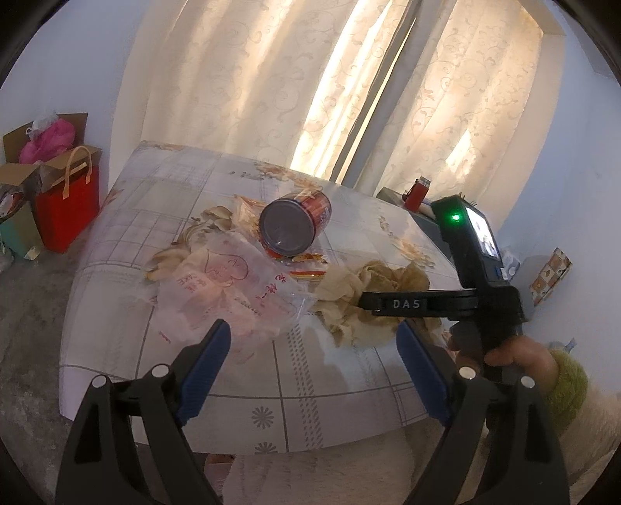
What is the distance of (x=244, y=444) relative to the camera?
0.105m

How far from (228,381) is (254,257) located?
0.332 feet

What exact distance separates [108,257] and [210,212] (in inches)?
5.90

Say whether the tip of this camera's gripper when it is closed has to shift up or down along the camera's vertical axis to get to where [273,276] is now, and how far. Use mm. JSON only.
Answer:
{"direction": "up", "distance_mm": 23}

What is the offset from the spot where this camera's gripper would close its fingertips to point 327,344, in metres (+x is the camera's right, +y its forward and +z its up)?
(0.014, 0.064, -0.036)

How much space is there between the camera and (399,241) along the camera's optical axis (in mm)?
473

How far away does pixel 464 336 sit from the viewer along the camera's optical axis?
0.141 m

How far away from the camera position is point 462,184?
135.7cm

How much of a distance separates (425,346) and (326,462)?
0.340 ft

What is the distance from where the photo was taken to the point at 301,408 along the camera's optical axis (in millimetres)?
139

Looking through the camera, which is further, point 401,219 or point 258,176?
point 401,219

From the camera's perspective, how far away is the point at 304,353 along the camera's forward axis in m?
0.179

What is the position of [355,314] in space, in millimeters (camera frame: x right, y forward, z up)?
(43, 226, -52)

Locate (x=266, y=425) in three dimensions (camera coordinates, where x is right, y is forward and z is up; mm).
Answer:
(-27, 121, -102)

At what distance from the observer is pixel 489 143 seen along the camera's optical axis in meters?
1.134

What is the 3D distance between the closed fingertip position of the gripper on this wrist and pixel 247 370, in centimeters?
6.2

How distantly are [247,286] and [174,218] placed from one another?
5.86 inches

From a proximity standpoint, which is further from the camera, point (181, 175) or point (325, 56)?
point (325, 56)

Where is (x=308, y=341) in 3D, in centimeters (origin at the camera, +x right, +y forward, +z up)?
(-0.2, 19.1, -6.6)

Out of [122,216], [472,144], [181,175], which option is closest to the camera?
[122,216]

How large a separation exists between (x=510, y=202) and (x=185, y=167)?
1.616 meters

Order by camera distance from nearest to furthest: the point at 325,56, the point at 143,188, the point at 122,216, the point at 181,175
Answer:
1. the point at 122,216
2. the point at 143,188
3. the point at 181,175
4. the point at 325,56

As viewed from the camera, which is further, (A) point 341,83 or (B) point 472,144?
(B) point 472,144

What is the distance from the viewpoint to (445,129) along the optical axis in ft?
3.565

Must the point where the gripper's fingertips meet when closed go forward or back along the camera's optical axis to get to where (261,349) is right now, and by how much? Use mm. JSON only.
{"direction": "forward", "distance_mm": 35}

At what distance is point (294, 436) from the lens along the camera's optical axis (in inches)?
4.79

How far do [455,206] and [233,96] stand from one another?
1087 mm
